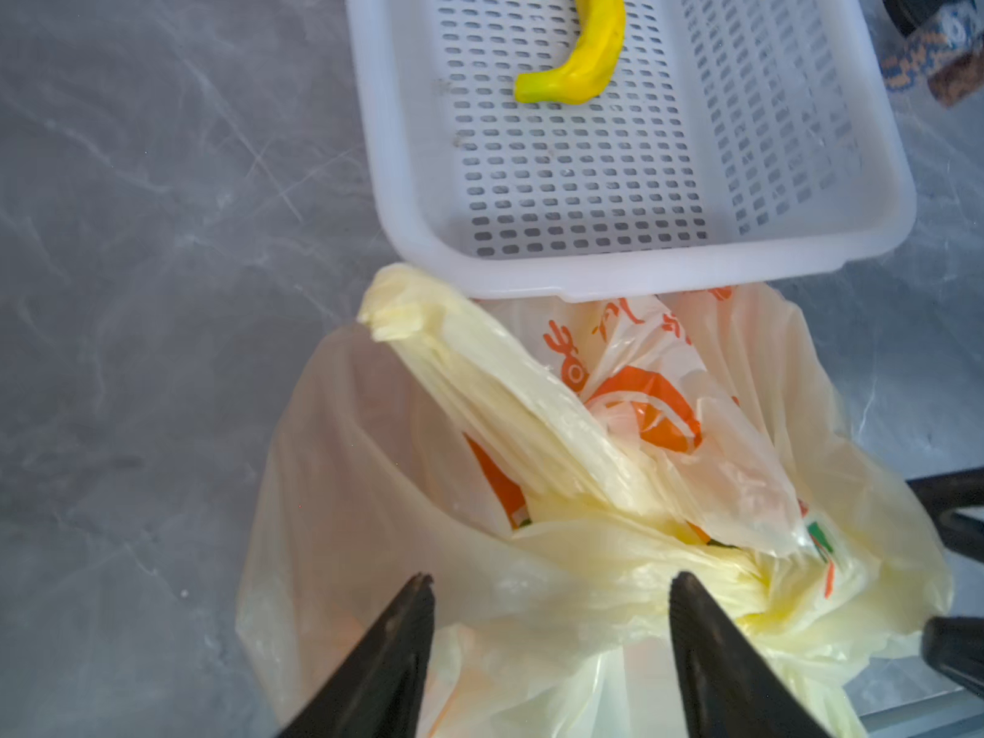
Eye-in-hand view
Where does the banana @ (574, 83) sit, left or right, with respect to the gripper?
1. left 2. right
2
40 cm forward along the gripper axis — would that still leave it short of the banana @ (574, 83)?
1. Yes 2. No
2
